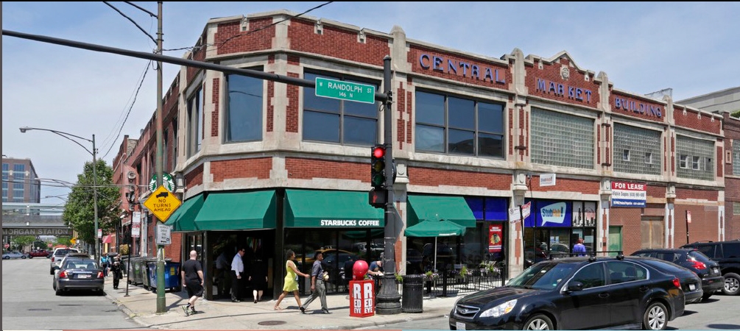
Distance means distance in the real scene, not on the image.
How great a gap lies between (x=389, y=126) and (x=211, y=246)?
786cm

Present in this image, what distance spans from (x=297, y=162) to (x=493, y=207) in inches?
336

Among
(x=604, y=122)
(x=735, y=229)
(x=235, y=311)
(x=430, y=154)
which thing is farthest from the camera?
(x=735, y=229)

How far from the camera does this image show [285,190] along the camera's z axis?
18859 millimetres

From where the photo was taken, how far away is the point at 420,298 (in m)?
15.6

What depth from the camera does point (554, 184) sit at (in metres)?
25.0

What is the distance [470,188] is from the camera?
75.6ft

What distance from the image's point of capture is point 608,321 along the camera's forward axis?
1084 cm

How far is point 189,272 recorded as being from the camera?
15719 millimetres

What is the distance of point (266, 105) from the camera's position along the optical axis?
19125 millimetres

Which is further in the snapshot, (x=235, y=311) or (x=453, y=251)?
(x=453, y=251)

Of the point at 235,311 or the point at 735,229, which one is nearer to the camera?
the point at 235,311

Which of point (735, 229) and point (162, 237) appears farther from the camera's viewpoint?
point (735, 229)

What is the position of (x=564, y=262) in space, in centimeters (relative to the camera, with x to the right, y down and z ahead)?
(354, 178, 1141)

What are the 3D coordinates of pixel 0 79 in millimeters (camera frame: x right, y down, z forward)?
(-4785, -1120, 8102)

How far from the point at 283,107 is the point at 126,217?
32120mm

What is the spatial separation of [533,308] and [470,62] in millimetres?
14910

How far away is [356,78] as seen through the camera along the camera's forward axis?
20.7m

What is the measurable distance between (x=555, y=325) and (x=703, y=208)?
27073 mm

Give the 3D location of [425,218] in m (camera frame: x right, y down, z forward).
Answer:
(1.89, 1.78, 21.16)

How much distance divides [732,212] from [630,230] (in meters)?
10.3

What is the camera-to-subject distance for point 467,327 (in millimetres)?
10281

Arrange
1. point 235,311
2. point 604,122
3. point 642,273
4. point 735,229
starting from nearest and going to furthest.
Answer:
point 642,273, point 235,311, point 604,122, point 735,229
